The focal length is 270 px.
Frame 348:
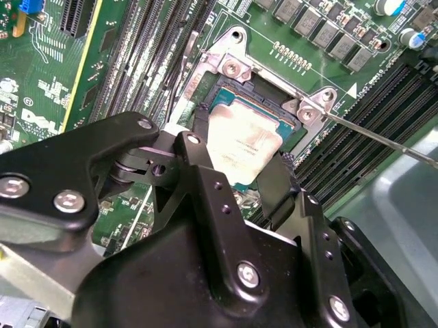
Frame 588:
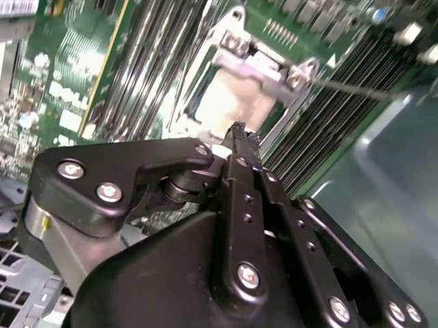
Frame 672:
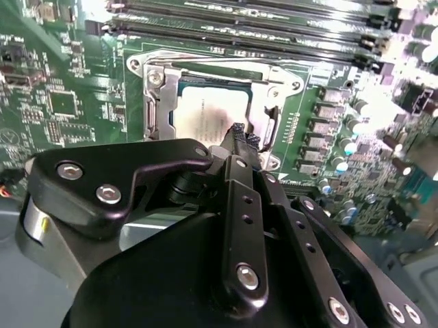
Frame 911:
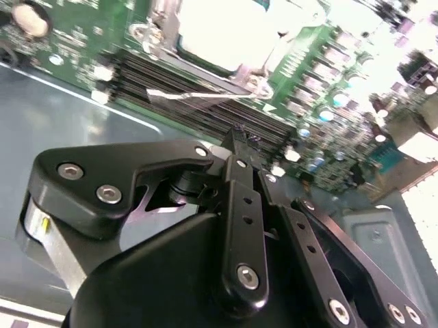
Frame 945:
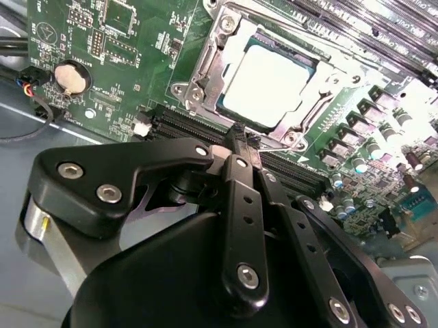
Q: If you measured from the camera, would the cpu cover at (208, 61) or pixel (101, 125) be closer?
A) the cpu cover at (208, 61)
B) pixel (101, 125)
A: A
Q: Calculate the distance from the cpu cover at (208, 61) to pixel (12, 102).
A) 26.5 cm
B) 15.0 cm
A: B
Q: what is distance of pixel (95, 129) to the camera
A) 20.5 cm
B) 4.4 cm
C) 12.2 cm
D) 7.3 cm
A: A
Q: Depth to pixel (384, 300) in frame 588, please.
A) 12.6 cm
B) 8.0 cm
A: B
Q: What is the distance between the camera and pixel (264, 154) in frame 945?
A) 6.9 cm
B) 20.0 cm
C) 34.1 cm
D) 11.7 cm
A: B
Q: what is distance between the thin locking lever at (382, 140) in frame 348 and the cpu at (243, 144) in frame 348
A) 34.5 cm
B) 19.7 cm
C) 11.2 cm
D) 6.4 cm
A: D
